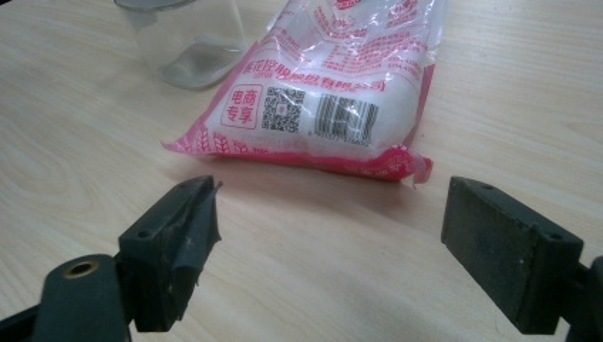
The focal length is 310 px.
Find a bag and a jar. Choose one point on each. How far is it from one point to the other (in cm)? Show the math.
Bag: pixel (334, 86), depth: about 15.7 cm
Jar: pixel (185, 43), depth: about 22.7 cm
Gap in the image plane: about 11.4 cm
Depth gap = 22.7 - 15.7 = 7.0 cm
Distance = sqrt(gap in the image plane^2 + depth gap^2) = sqrt(11.4^2 + 7.0^2) = 13.4 cm
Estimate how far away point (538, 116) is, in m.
0.193
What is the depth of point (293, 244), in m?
0.159
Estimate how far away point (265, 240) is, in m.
0.163
